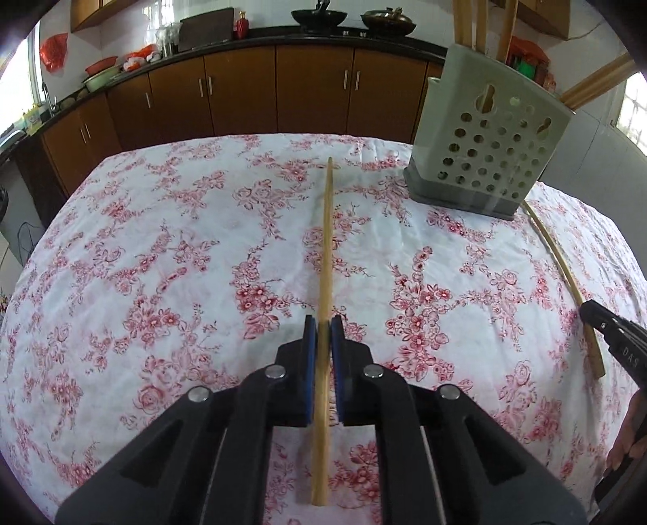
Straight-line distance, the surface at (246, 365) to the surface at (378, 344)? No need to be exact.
6 cm
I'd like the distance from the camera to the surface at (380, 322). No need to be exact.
12 cm
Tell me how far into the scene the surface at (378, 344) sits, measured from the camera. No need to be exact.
12 cm
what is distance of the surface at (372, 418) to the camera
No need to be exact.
7 cm
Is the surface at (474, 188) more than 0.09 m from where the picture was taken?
Yes
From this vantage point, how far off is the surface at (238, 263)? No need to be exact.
14 cm
